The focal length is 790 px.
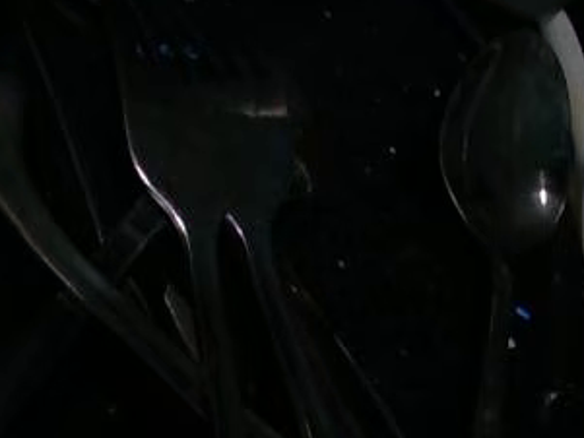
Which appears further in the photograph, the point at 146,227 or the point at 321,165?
the point at 321,165

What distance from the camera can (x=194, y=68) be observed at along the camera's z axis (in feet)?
0.45

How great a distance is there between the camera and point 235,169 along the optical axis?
12.8 cm

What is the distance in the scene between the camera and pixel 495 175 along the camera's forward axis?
191 millimetres

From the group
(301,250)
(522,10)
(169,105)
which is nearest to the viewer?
(169,105)

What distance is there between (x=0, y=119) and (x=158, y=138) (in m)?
0.02

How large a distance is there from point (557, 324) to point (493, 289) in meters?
0.02

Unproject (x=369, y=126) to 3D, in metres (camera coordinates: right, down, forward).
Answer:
(0.018, -0.022, 0.193)

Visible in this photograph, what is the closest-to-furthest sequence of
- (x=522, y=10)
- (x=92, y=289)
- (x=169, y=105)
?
(x=92, y=289) < (x=169, y=105) < (x=522, y=10)

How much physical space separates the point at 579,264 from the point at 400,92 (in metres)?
0.06

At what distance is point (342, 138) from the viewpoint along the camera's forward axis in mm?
185

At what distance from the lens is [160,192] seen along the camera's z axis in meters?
0.12

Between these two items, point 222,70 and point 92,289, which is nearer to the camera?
point 92,289

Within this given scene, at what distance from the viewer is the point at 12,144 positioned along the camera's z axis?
0.374 ft

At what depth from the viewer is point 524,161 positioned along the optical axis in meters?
0.20

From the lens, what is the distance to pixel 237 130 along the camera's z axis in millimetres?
134

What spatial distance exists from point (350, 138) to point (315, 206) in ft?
0.08

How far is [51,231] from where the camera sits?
0.11 meters

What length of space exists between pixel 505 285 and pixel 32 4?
11.6 cm

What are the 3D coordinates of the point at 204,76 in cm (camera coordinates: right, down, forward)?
(-1.5, -2.4, 13.7)

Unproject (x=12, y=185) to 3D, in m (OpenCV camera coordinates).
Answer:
(-0.038, -0.005, 0.109)

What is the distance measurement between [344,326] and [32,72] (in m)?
0.07

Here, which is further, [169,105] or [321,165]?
[321,165]
